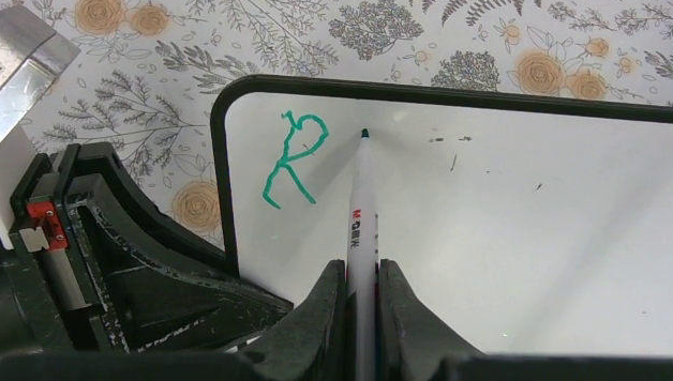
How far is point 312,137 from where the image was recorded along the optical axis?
196 mm

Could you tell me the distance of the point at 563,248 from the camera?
0.220m

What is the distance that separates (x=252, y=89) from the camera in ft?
0.611

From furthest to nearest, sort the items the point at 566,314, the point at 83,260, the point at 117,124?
1. the point at 117,124
2. the point at 566,314
3. the point at 83,260

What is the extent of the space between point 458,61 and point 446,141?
0.687ft

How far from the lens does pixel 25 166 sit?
0.188 m

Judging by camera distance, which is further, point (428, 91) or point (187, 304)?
point (187, 304)

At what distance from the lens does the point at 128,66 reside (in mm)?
378

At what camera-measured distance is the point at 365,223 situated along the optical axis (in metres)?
0.142

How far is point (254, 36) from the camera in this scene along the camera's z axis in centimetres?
38.3

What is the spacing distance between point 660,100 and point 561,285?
0.235m

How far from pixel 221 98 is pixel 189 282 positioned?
0.265 ft

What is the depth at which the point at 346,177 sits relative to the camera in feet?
0.675

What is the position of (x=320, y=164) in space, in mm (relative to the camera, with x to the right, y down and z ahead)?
(-6, -11, 203)

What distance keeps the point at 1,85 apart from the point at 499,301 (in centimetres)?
23.1

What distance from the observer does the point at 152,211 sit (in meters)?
0.226

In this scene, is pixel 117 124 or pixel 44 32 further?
pixel 117 124

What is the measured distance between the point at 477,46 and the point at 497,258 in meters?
0.219

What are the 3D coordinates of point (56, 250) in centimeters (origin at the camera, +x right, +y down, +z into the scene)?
(-10.4, 2.3, 17.7)

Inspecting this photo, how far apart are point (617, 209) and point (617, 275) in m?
0.044

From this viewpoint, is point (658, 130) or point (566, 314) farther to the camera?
point (566, 314)

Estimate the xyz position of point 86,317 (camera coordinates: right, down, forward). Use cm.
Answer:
(-10.2, 5.2, 19.3)

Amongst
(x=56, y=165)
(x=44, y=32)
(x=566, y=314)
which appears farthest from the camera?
(x=566, y=314)
